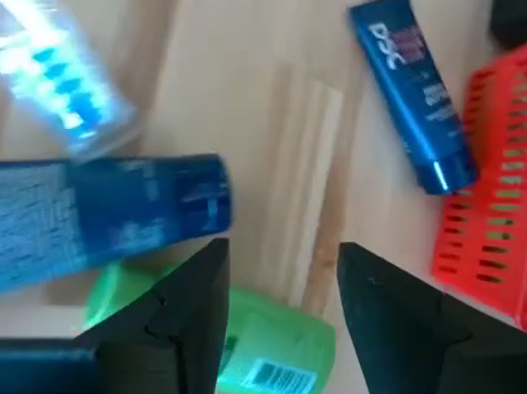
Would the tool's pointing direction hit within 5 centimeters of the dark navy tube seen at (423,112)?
no
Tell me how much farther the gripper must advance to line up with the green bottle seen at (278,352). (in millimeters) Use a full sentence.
The along-axis distance from the fingertips to the green bottle seen at (278,352) works out to 25 millimeters.
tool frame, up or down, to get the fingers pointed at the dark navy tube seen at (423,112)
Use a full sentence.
In the end effector's frame, the vertical direction toward the dark navy tube seen at (423,112) is up.
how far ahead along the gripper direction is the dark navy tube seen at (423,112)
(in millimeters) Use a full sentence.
Depth-wise, along the approach, the dark navy tube seen at (423,112) lies in front of the fingers by 100 millimeters.
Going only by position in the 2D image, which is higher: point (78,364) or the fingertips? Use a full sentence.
The fingertips are higher in the 2D image.
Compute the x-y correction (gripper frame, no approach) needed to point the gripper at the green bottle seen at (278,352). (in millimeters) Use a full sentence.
The sideways and vertical offset from the gripper's axis to the green bottle seen at (278,352) is 1 millimeter to the right and 52 millimeters down.
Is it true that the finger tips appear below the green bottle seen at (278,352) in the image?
No.
